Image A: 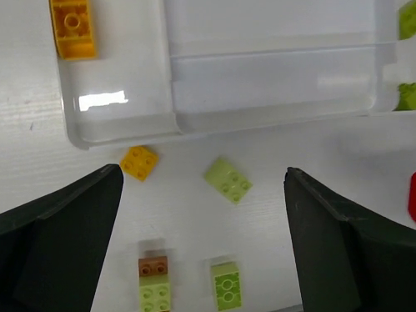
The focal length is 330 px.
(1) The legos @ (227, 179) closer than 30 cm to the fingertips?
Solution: Yes.
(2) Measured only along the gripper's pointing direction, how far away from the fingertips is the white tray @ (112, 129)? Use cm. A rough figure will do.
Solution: Something like 15 cm.
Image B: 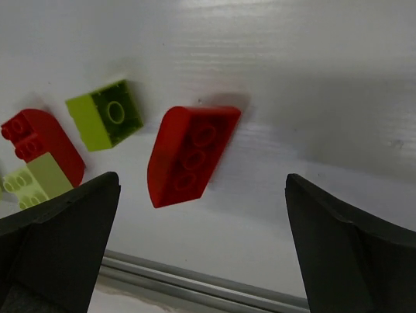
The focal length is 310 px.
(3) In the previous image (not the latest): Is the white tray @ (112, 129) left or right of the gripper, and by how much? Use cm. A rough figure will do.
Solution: Something like 10 cm to the left.
